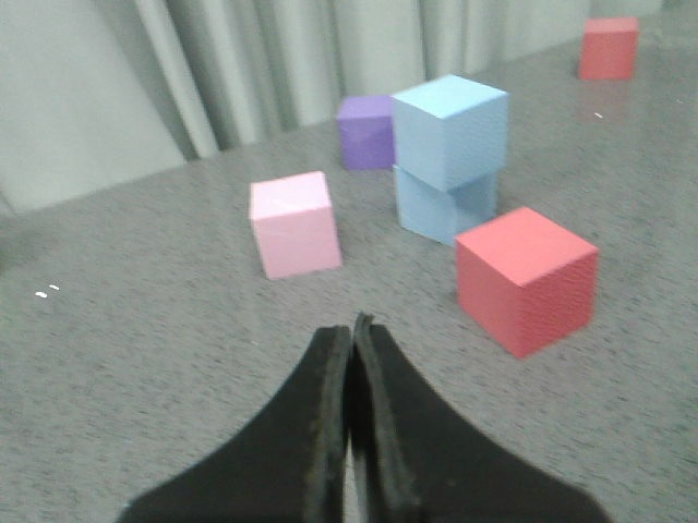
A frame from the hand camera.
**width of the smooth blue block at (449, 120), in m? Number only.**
0.082

